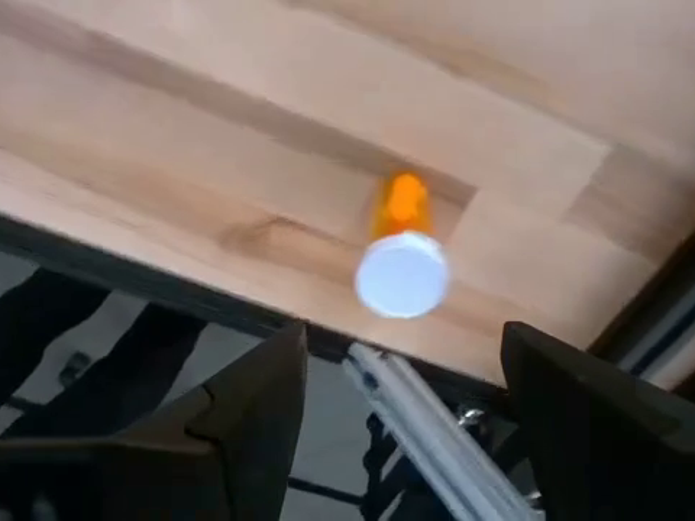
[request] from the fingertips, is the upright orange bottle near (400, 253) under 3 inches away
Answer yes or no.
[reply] Yes
